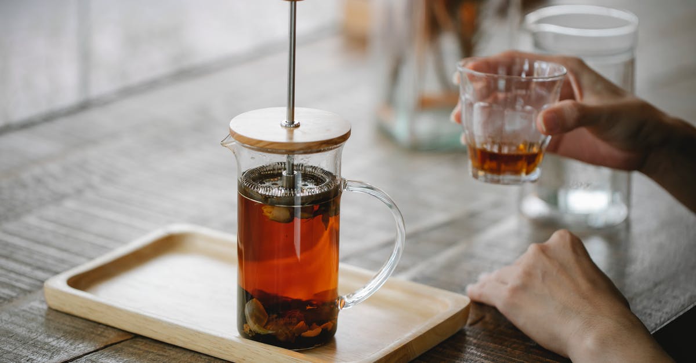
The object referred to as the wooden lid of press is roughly 8.3 cm long.
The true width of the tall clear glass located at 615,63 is 11.6 cm.
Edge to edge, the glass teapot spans 11.6 cm.
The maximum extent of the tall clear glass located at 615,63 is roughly 21.8 cm.
